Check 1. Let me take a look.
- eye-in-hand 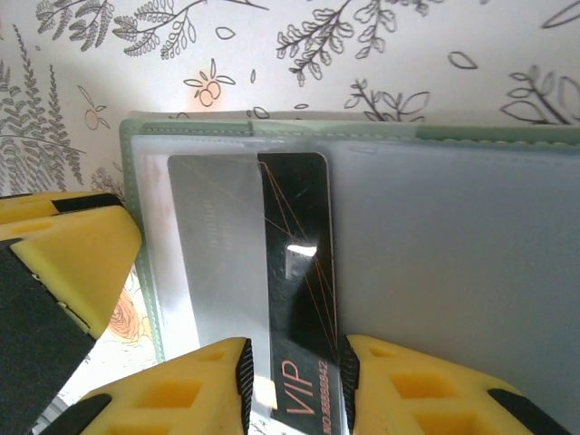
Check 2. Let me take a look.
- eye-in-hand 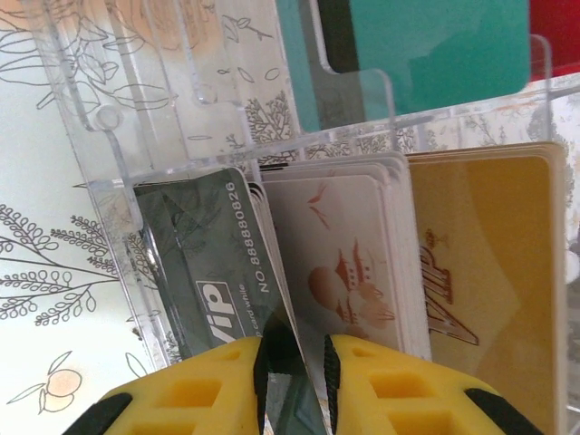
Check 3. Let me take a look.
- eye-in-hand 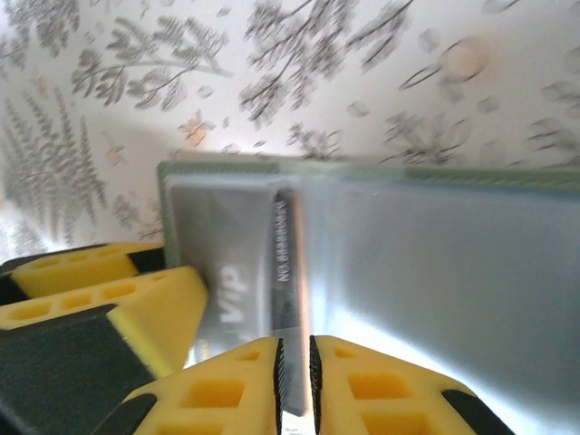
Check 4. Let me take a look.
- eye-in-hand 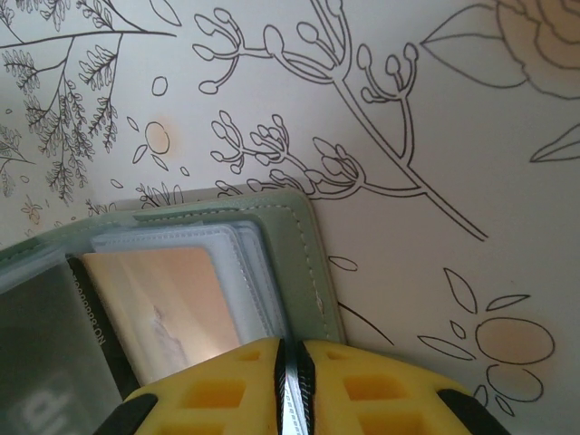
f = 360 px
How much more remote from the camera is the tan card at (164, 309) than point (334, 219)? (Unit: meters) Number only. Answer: 0.033
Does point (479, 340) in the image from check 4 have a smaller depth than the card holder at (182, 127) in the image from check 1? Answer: Yep.
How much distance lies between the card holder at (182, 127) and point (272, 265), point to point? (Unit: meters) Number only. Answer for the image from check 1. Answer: 0.053
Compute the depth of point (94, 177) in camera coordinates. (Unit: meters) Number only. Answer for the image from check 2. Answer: 0.111
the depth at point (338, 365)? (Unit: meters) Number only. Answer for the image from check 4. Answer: 0.073
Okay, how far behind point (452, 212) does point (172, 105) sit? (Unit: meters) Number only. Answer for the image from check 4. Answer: 0.024
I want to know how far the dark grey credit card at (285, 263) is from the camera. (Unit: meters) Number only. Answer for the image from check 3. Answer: 0.115
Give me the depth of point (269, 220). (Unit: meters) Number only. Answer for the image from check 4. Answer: 0.081
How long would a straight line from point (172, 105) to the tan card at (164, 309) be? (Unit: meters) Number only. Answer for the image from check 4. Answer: 0.061
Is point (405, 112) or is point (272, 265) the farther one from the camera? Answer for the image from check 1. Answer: point (272, 265)
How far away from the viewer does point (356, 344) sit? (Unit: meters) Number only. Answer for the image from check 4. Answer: 0.086
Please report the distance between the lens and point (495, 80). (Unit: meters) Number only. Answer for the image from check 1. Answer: 0.067
